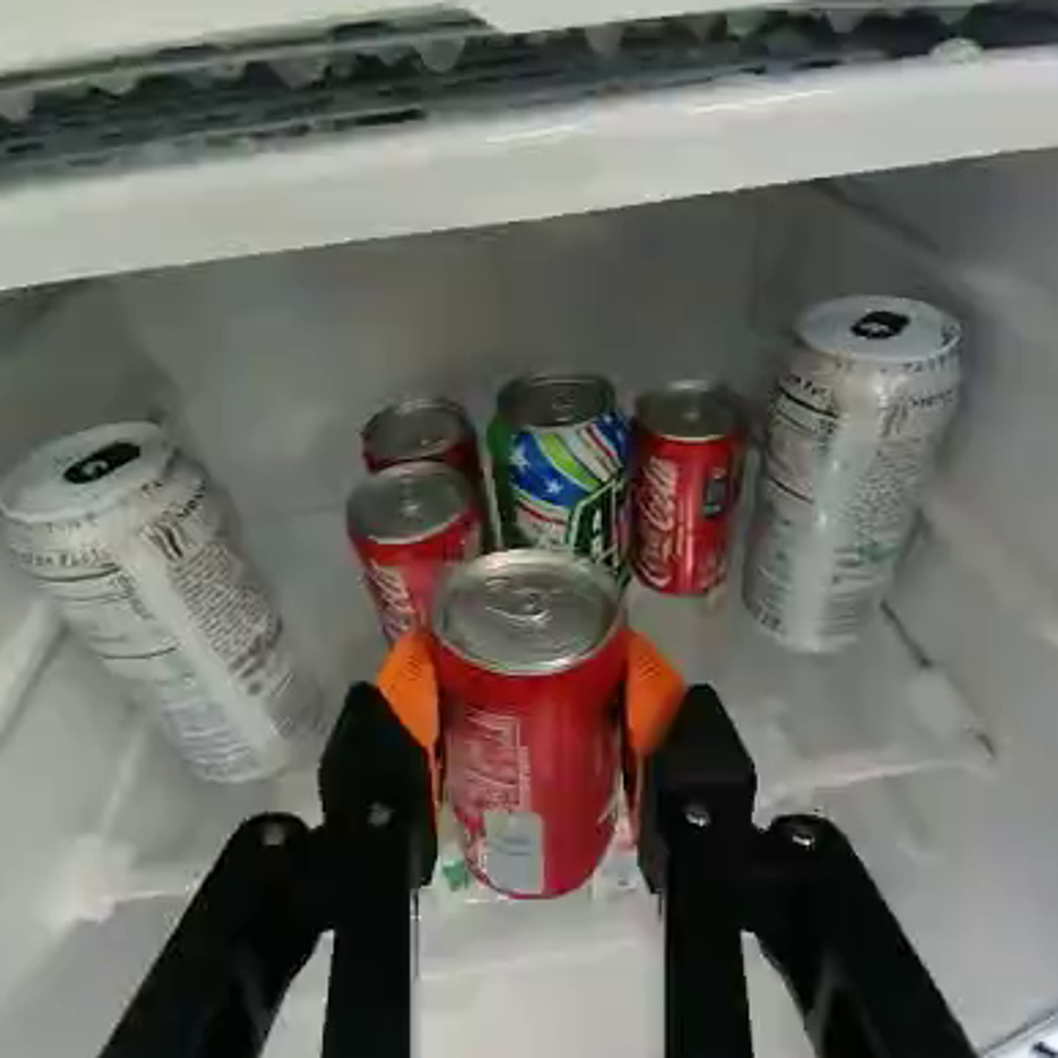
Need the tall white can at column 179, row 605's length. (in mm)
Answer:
155
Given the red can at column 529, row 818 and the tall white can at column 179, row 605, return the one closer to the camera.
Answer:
red can
